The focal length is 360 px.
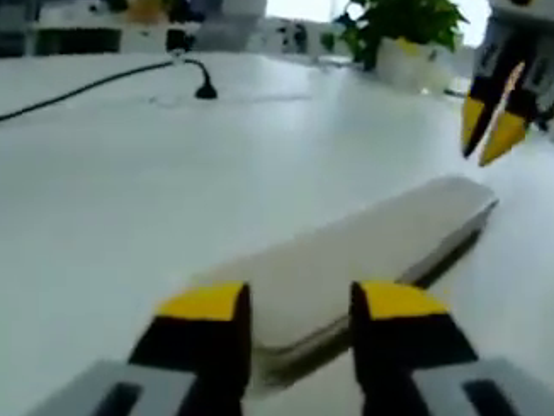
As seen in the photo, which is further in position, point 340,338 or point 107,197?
point 107,197

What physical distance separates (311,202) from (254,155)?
0.10 metres

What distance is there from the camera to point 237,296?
110 mm

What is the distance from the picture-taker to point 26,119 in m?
0.35

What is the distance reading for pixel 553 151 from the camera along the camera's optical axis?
49.7 centimetres

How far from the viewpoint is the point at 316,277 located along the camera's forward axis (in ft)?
0.53

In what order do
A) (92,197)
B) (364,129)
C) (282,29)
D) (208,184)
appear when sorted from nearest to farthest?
(92,197) < (208,184) < (364,129) < (282,29)

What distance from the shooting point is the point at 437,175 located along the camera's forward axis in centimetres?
35.4

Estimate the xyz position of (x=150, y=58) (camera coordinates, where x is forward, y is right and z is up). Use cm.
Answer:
(87.3, -35.8, 39.4)

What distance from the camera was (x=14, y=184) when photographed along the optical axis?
0.757 ft

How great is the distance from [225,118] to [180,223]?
0.25 metres

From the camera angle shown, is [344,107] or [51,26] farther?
[51,26]

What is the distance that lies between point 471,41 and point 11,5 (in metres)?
5.04

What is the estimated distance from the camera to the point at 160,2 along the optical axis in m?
2.44

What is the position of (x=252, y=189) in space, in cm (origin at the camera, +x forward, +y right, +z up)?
(28.8, -2.0, 1.5)

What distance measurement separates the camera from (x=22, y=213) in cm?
20.4

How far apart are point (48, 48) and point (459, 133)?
12.157 ft

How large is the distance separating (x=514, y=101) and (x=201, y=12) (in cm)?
347.4

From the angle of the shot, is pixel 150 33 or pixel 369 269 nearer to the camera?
pixel 369 269

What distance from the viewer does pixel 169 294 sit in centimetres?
17.5

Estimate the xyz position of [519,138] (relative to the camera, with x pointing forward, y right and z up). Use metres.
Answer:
(0.219, 0.182, 0.043)

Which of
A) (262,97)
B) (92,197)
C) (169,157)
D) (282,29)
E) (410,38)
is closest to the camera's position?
(92,197)

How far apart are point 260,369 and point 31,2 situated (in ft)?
16.15
